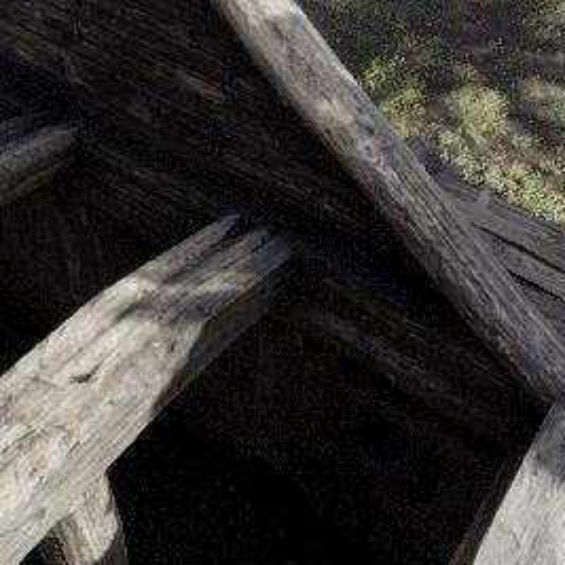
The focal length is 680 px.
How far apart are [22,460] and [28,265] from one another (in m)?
4.83

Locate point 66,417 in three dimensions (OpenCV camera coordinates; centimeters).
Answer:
(-111, 67, 349)

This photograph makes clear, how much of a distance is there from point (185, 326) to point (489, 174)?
8.69 m

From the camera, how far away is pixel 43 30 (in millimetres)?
5225

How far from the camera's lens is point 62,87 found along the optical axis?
17.8ft

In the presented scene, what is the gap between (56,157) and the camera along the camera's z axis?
17.3 feet

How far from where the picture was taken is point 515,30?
1513 centimetres

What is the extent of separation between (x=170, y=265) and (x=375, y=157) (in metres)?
1.47

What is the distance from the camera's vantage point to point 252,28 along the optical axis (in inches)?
158

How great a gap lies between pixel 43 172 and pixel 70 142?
0.34 metres

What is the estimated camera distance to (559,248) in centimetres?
587

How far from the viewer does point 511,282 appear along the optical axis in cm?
423

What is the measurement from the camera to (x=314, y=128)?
4106 millimetres

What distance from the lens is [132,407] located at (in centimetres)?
371

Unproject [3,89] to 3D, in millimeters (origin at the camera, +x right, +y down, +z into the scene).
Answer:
(-2418, -1682, 5694)

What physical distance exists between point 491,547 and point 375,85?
34.4ft

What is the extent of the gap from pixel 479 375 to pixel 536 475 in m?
0.88

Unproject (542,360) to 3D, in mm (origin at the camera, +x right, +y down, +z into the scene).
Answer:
(1553, 449, 4131)
